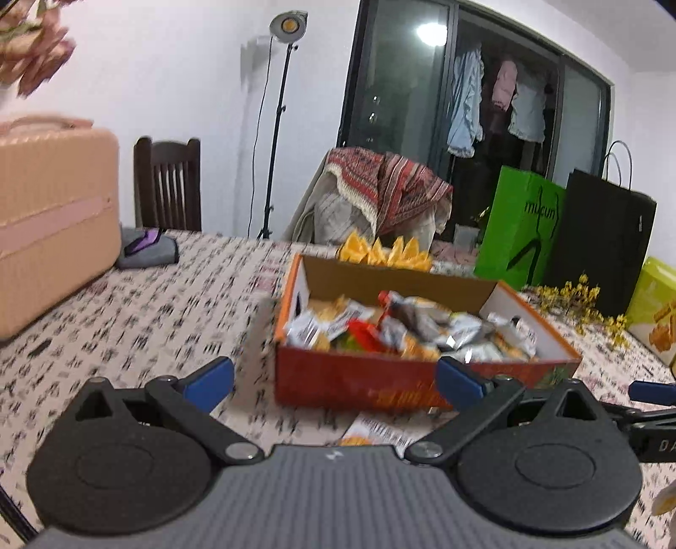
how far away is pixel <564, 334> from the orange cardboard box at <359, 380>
18.7 inches
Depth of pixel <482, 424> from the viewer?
2.7 inches
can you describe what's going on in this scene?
an open box full of small wrapped packets sits on a patterned table, with a pinkish case on the left and shopping bags on the right. behind the table there's a wooden chair, a lamp on a stand and some clothes hanging beyond a sliding glass door. dark gripper parts with blue tips show at the bottom of the view.
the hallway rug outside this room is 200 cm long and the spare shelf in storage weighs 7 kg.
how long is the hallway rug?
the hallway rug is 200 cm long.
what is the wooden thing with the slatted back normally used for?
sitting on
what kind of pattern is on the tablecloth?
small dark marks on a pale background
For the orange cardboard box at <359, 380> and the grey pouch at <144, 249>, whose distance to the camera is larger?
The grey pouch
